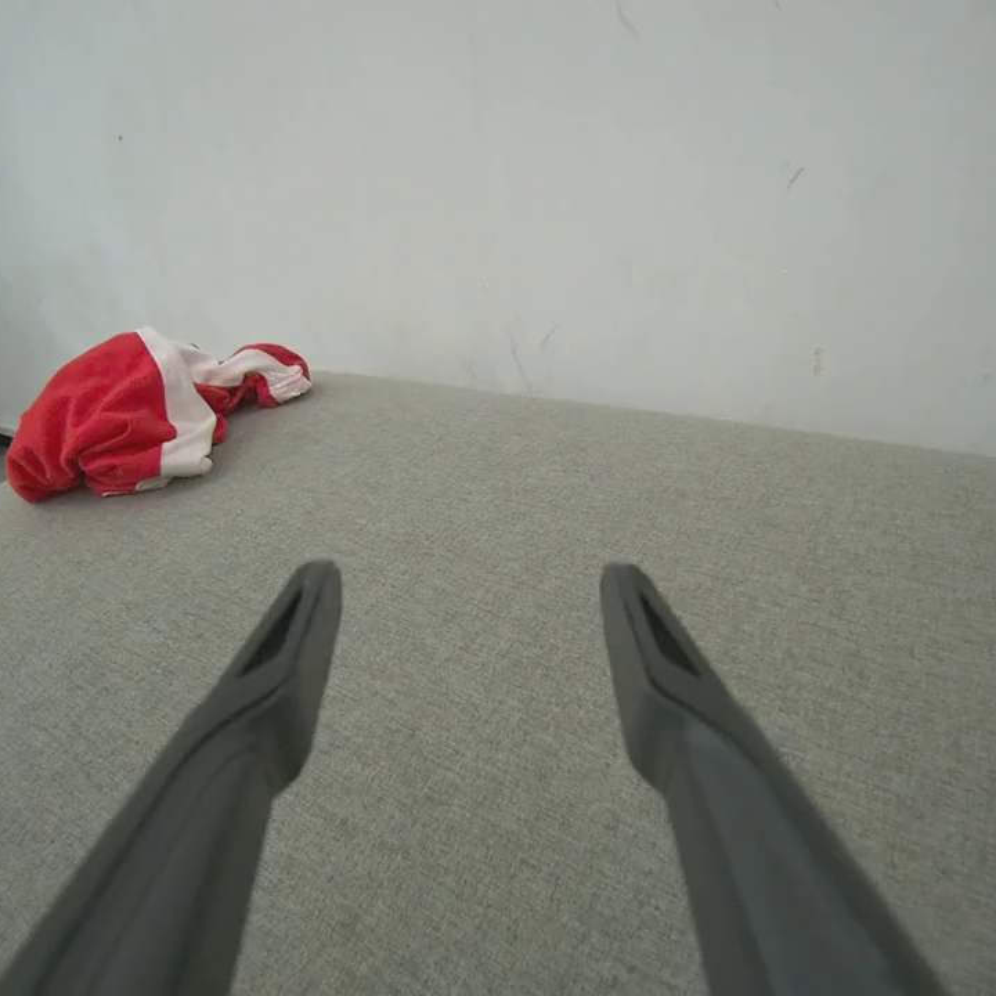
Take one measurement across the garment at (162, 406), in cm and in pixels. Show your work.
Actual span: about 21.3 cm
Edges: (16, 431), (312, 382)
Span in pixels = sqrt((312 - 16)^2 + (431 - 382)^2) = 300 px
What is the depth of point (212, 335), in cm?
93.6
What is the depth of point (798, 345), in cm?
51.0
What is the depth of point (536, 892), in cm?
18.6
